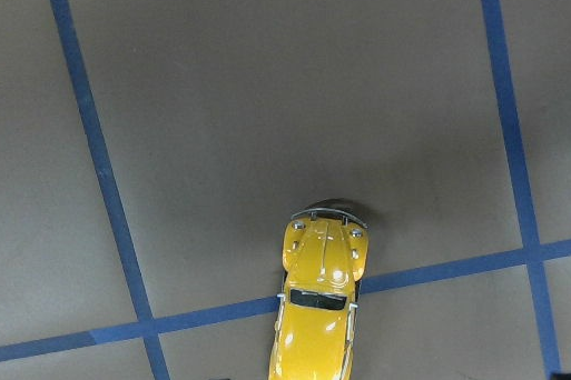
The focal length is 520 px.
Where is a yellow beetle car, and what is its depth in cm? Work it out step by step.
Pixel: (325, 247)
Edges: (279, 301), (355, 311)
Size in the image = sqrt((355 - 279)^2 + (311 - 301)^2) = 77 px
Physical size: about 4.3 cm
Depth = focal length * physical size / size in the image = 520 * 4.3 / 77 = 29.0 cm
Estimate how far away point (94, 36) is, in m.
0.295
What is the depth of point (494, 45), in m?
0.288
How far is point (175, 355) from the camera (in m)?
0.321
